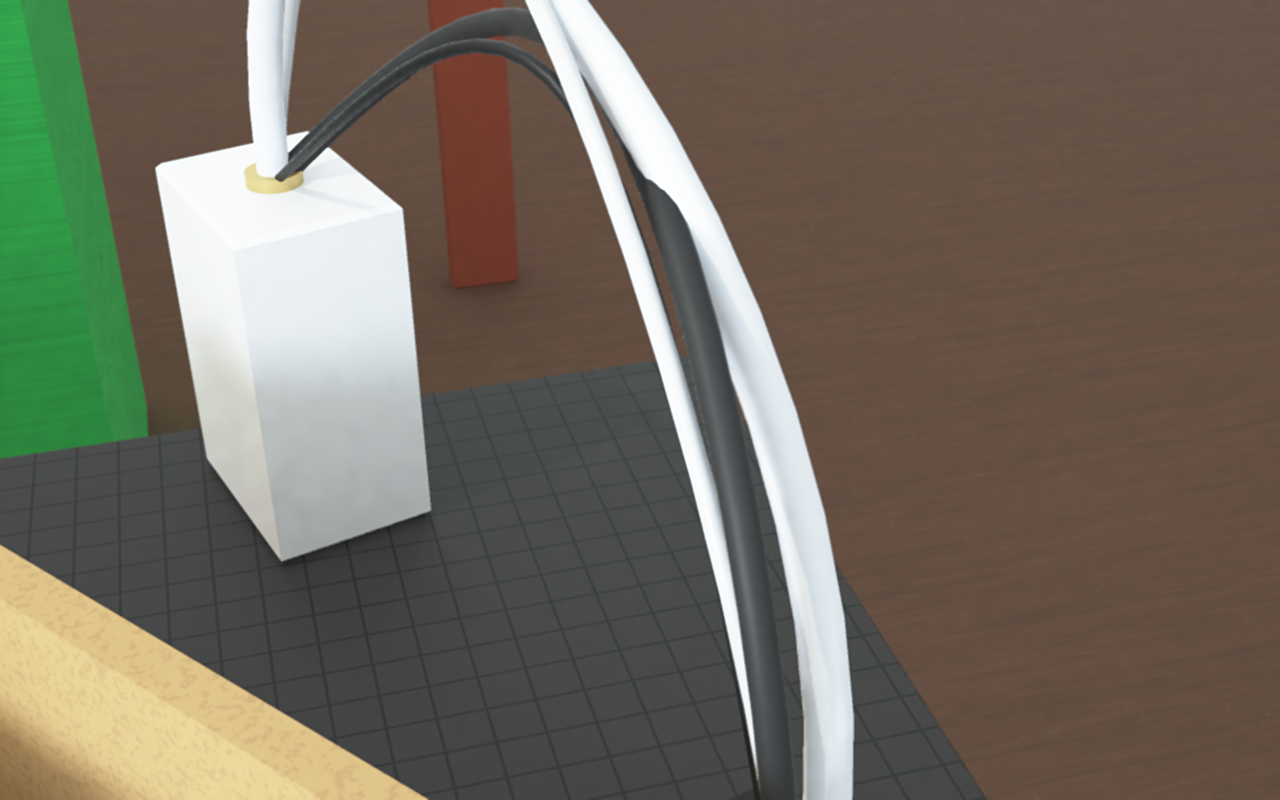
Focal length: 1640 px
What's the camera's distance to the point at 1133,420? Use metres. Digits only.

2.23

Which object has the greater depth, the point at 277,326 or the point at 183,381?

point at 183,381

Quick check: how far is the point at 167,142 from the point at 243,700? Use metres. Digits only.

2.94

